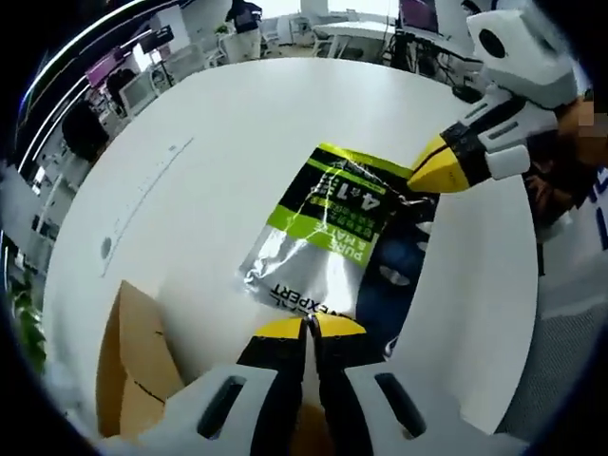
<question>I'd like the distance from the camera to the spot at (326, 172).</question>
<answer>Roughly 16.7cm.</answer>
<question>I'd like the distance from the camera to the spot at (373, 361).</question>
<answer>Roughly 5.9cm.</answer>
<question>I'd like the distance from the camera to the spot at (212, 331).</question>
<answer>Roughly 14.4cm.</answer>
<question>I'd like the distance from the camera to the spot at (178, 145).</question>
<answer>Roughly 28.3cm.</answer>
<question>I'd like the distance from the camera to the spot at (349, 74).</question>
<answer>Roughly 35.2cm.</answer>
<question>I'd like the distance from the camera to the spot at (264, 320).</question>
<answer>Roughly 14.6cm.</answer>
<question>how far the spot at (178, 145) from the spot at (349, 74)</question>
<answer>About 38.5cm, straight-line.</answer>
